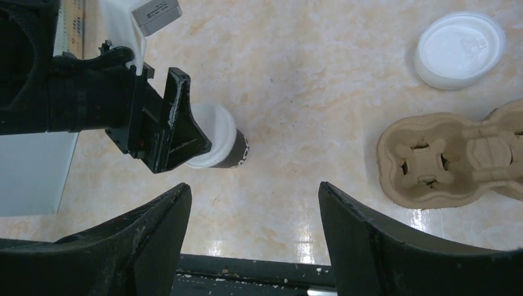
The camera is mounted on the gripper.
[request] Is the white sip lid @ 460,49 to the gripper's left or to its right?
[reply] Right.
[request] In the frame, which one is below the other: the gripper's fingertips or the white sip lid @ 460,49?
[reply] The gripper's fingertips.
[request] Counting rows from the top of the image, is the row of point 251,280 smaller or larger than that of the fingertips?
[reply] Larger.
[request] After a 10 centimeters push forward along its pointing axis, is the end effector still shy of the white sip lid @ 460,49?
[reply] Yes.
